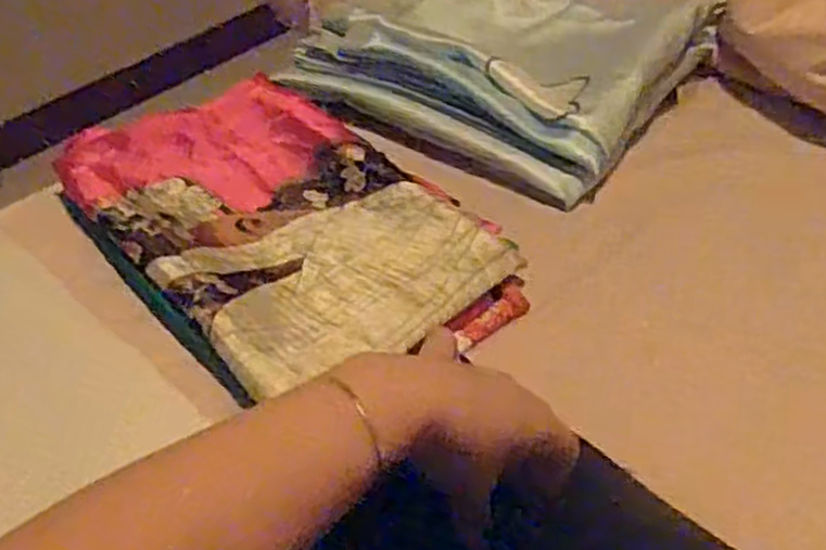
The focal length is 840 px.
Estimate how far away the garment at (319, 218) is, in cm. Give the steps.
Endpoints: (55, 163), (526, 312)
True size ≈ 35.4 cm
Apparent size = √((526 − 55)² + (312 − 163)²) = 494 px
Depth = focal length × true size ÷ apparent size = 840 × 35.4 ÷ 494 = 60.2 cm
